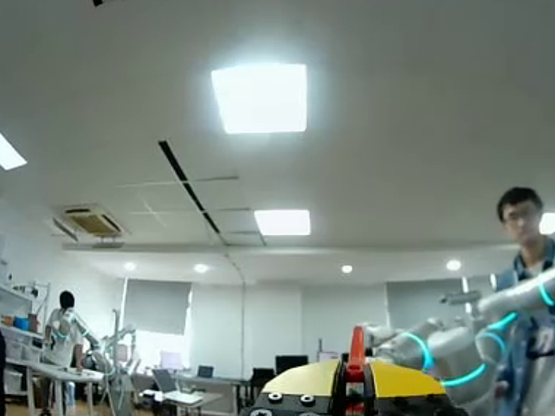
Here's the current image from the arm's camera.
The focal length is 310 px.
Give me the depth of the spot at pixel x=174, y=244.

167.4 in

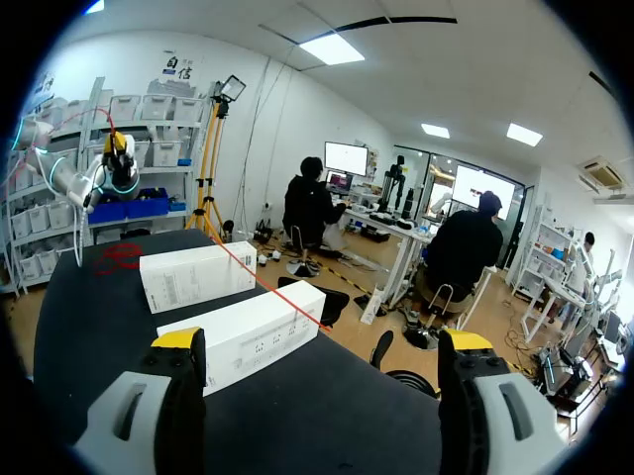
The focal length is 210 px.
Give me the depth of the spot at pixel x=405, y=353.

52.3 in

